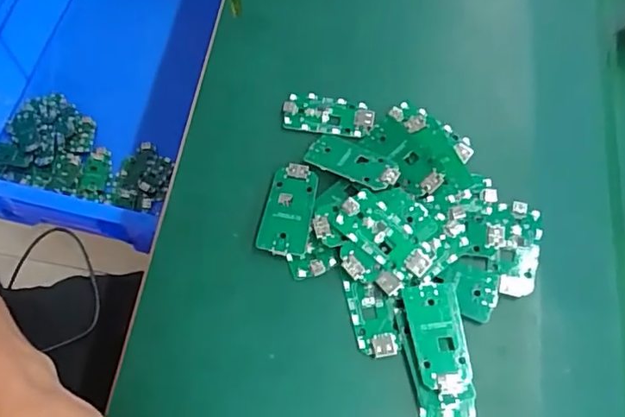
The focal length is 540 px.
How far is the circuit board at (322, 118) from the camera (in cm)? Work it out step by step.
Edge pixels: (281, 108), (374, 122)
Actual size ≈ 6.8 cm
Apparent size = √((374 − 281)² + (122 − 108)²) = 94 px
Distance from the camera = focal length × actual size ÷ apparent size = 540 × 6.8 ÷ 94 = 39.1 cm
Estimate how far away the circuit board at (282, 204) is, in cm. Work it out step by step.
Edge pixels: (299, 163), (279, 256)
Actual size ≈ 6.3 cm
Apparent size = √((299 − 279)² + (256 − 163)²) = 95 px
Distance from the camera = focal length × actual size ÷ apparent size = 540 × 6.3 ÷ 95 = 35.8 cm
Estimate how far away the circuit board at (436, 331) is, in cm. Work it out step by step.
Edge pixels: (425, 284), (450, 393)
Actual size ≈ 6.7 cm
Apparent size = √((450 − 425)² + (393 − 284)²) = 112 px
Distance from the camera = focal length × actual size ÷ apparent size = 540 × 6.7 ÷ 112 = 32.3 cm
